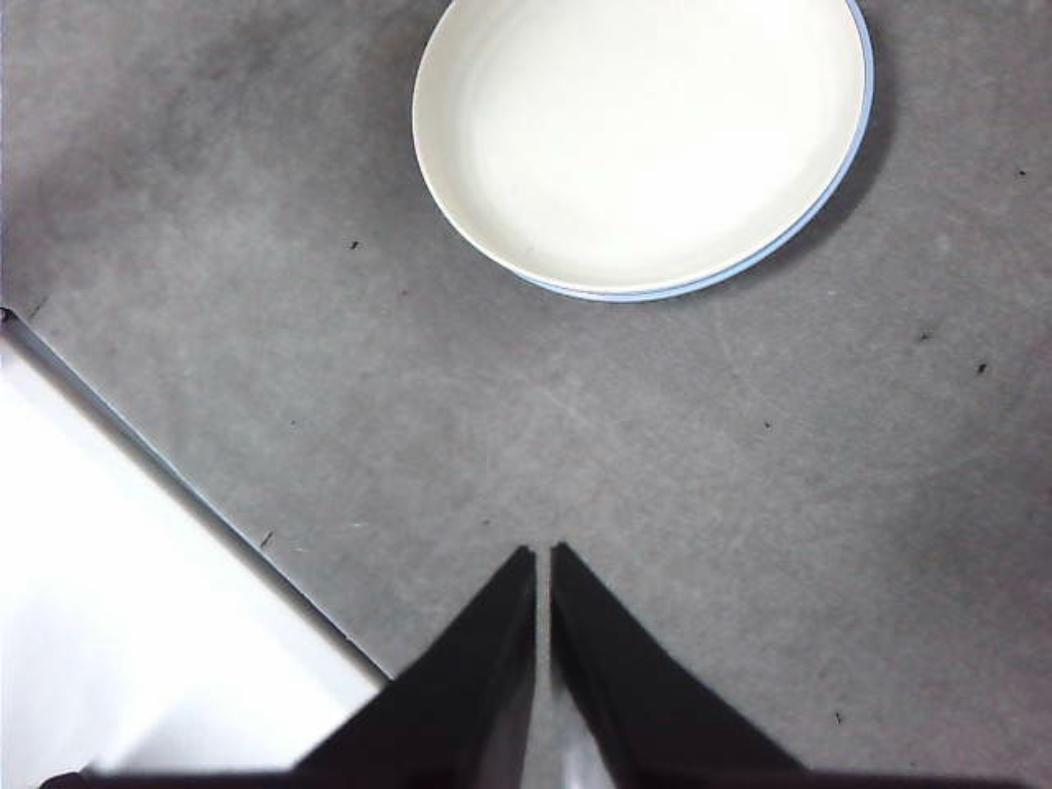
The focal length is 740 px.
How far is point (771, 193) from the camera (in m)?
0.33
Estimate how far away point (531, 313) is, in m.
0.36
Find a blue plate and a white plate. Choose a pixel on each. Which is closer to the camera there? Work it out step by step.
Blue plate: pixel (862, 114), depth ≈ 30.8 cm
White plate: pixel (641, 132), depth ≈ 35.8 cm
Compare the depths: 30.8 < 35.8
Closer to the camera: blue plate
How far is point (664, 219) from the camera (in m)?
0.34
